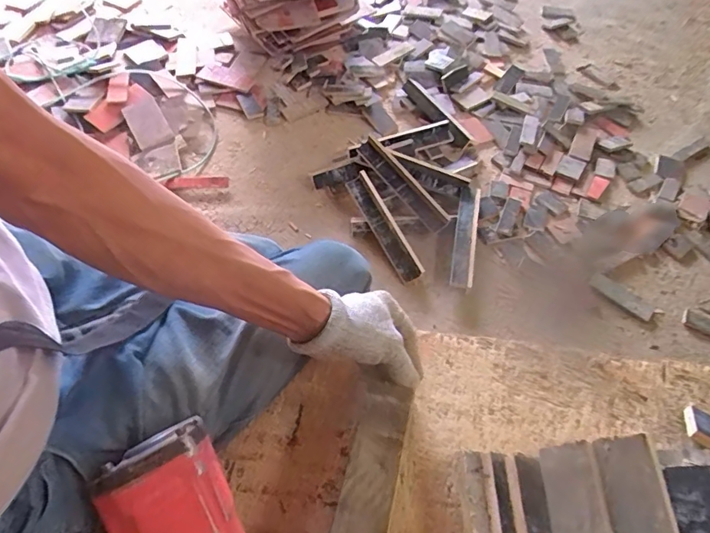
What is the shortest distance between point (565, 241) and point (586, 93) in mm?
770

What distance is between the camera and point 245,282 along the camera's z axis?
398 millimetres

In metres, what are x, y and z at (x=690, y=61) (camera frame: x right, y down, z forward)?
(1.413, -0.863, 1.961)

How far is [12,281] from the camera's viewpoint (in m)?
0.382

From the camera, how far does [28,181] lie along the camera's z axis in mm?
308

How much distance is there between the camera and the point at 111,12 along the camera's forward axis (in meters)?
2.347

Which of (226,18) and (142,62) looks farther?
(226,18)

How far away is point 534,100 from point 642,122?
39.8 centimetres

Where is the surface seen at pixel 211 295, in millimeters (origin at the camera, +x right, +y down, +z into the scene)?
(-121, 24, 391)

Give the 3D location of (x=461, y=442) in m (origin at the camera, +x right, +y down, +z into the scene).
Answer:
(0.116, 0.191, 0.507)

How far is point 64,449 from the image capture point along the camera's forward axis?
365mm

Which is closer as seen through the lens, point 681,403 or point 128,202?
point 128,202

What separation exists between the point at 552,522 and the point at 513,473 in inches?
1.93

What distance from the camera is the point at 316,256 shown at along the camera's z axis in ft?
1.947

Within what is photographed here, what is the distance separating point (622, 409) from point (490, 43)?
78.75 inches

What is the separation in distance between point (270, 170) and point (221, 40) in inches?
32.90

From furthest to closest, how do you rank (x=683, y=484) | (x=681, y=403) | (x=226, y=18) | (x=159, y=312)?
(x=226, y=18) → (x=681, y=403) → (x=159, y=312) → (x=683, y=484)

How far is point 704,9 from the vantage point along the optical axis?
2055mm

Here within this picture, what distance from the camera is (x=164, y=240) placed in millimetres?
358

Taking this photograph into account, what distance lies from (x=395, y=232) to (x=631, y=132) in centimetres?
100.7

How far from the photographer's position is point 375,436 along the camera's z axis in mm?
453

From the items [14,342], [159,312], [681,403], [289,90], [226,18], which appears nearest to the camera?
[14,342]

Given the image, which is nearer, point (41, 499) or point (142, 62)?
point (41, 499)
